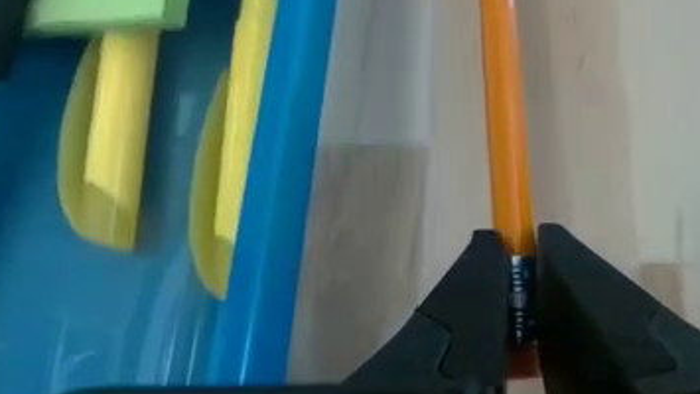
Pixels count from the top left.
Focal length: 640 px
> Which has the larger depth value, pixel (71,219) or pixel (551,292)? Use a full sentence.
Checking pixel (71,219) against pixel (551,292), the farther from the camera turns out to be pixel (71,219).
> Quick one: depth of pixel (56,194)? [millimetres] Use a full sentence.
The estimated depth of pixel (56,194) from the camera is 158 millimeters.
> How far away from the viewer does pixel (40,156) sit? [millimetres] Tell me briefly.
Judging by eye, pixel (40,156) is 161 millimeters from the camera.
> How far do you reckon pixel (71,207) is from pixel (40,156)? [millimetres] Tell me briefly.
distance from pixel (71,207) to pixel (40,156) is roughly 24 millimeters
> From the camera, how far is pixel (8,156)? [millimetres] Tell me briefly.
Pixel (8,156) sits 160 millimeters from the camera.
> Determine whether pixel (564,97) is positioned at a distance of less than 210 millimeters from the camera. True or false?
True.
> Find the distance between pixel (71,219) and pixel (551,292). [millimetres] Tell me briefly.
The straight-line distance between pixel (71,219) and pixel (551,292) is 105 millimeters.
